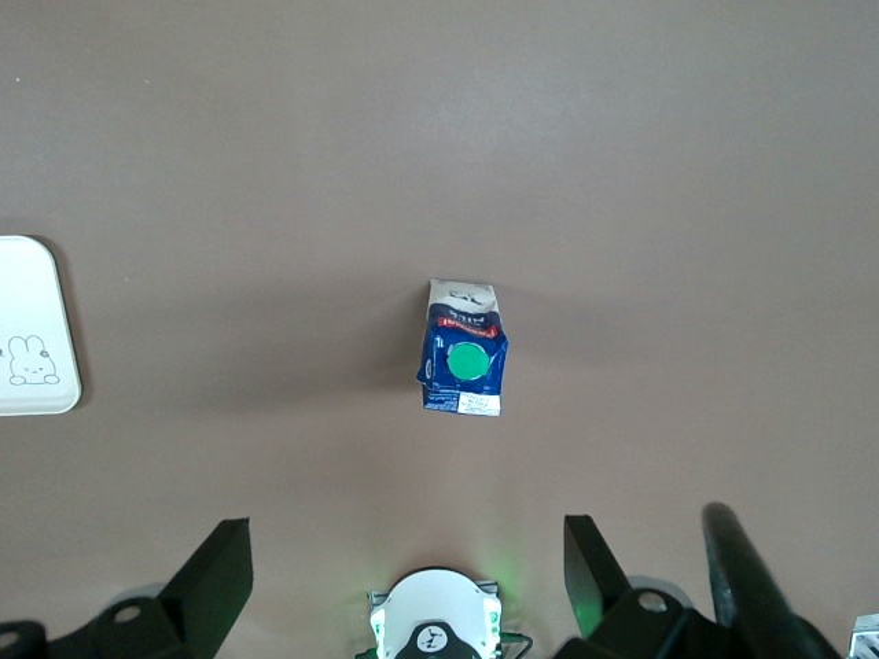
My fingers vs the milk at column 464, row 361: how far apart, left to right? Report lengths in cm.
3.3 cm right
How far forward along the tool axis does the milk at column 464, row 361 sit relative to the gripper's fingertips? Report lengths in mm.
approx. 292 mm
